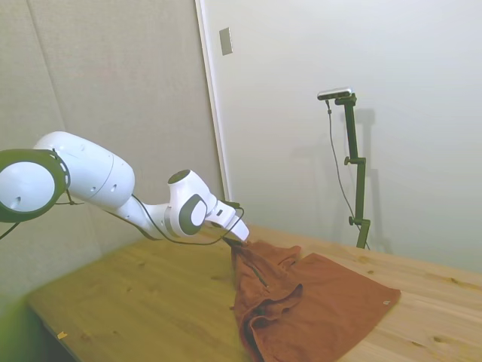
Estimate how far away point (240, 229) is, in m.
0.844
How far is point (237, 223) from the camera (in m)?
0.839
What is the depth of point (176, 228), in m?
0.738
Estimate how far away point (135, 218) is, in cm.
73.6
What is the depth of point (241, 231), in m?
0.845
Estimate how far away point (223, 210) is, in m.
0.840
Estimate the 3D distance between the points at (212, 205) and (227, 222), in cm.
6.6
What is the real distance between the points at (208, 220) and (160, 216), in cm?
13.9
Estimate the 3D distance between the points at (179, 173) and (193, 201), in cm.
9.9
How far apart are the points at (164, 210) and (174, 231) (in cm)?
5.9
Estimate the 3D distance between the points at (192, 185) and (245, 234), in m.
0.215
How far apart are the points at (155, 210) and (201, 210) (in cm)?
12.5
